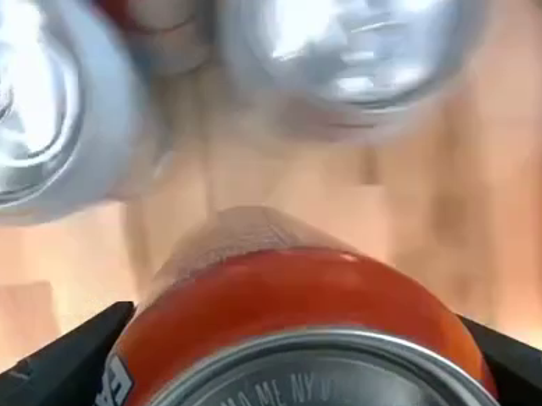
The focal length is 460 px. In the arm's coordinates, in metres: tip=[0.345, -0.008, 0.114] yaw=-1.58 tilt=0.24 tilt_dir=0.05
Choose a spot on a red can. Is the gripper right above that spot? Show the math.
Red can: pixel (293, 360)
Going straight down, the gripper lands at: (280, 326)
Gap right in the image ≈ -0.002 m
Gap up in the image ≈ 0.009 m (measured parallel to the ground, though from here the point appears below the landing spot)
Image right, in the arm's axes = (cos(yaw), sin(yaw)) = (cos(-1.58), sin(-1.58)) = (-0.009, -1.000)
Image up, in the arm's axes = (-sin(yaw), cos(yaw)) = (1.000, -0.009)
Move = gap right × image right + gap up × image up = -0.002 × (-0.009, -1.000) + 0.009 × (1.000, -0.009) = (0.009, 0.002) m
New position = tip + move = (0.345, -0.008) + (0.009, 0.002) = (0.354, -0.006) m
Length of the move = √(0.009² + 0.002²) = 0.009 m
Lined up (within 0.02 m)? 0.009 < 0.02, so yes
